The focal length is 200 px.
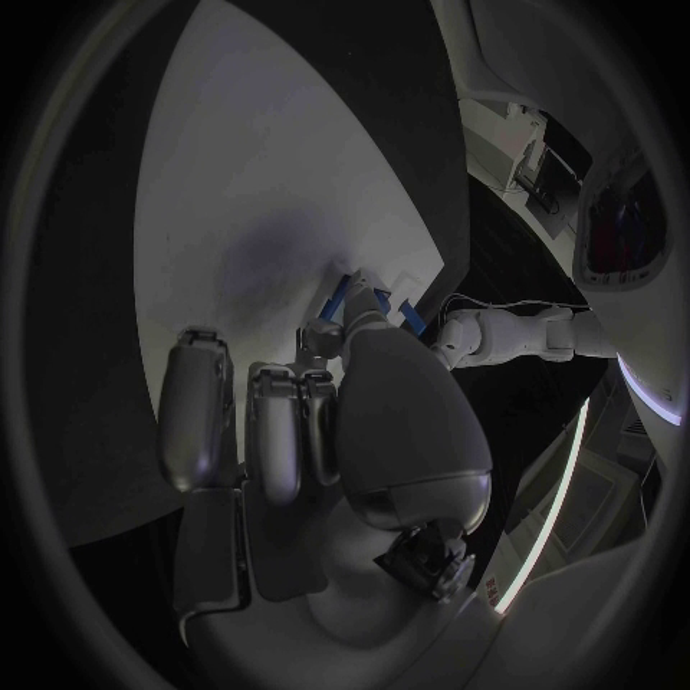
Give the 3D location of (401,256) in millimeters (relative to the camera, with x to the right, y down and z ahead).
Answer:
(68, -77, 199)

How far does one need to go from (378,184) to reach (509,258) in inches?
54.58

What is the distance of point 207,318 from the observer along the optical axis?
9.5cm

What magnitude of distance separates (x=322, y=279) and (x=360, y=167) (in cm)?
6.9

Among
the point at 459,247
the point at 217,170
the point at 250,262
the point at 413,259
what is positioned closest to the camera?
the point at 217,170

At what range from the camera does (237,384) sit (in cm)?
15.1

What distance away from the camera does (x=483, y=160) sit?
829 mm

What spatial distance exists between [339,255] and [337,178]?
0.049 metres

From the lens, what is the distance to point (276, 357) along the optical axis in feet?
0.551

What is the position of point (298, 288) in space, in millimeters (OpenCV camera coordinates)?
(-29, -31, 132)

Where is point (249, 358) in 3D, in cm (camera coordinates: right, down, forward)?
(-7.1, 0.9, 14.3)

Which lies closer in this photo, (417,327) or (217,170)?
(217,170)

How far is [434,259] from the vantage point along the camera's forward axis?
27.5cm

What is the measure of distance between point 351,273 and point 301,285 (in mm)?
50

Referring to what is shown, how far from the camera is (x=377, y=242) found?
15.5 cm

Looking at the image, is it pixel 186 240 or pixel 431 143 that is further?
pixel 431 143

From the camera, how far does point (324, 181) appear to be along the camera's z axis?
9.0cm

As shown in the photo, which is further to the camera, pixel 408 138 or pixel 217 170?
pixel 408 138

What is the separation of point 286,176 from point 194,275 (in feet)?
0.190

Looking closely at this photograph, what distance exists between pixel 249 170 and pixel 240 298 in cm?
5.8

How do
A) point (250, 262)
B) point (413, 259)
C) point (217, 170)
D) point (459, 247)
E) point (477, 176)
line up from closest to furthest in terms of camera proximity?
point (217, 170) < point (250, 262) < point (413, 259) < point (459, 247) < point (477, 176)

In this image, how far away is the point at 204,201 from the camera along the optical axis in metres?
0.059

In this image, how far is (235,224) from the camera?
0.247 feet
